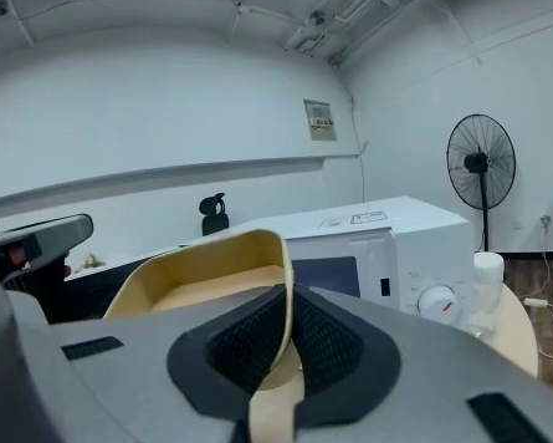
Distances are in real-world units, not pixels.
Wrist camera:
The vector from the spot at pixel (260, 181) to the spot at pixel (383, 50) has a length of 2.38m.
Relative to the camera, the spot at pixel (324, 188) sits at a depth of 2.33m.
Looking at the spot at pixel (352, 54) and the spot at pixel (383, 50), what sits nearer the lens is the spot at pixel (383, 50).
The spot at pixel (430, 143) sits 1.61m from the camera.
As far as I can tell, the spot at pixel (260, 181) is 1.94m from the camera.
